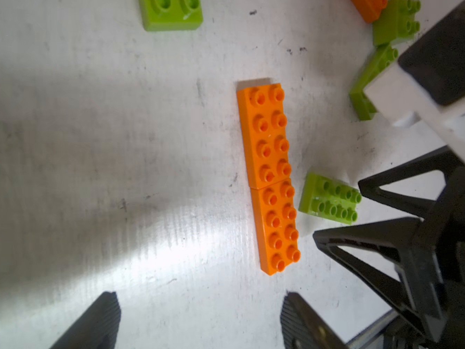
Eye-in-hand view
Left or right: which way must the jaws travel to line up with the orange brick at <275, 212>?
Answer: Right
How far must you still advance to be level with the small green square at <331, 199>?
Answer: 102 mm
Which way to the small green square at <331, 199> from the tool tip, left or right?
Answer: Right
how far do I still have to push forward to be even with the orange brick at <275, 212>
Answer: 76 mm
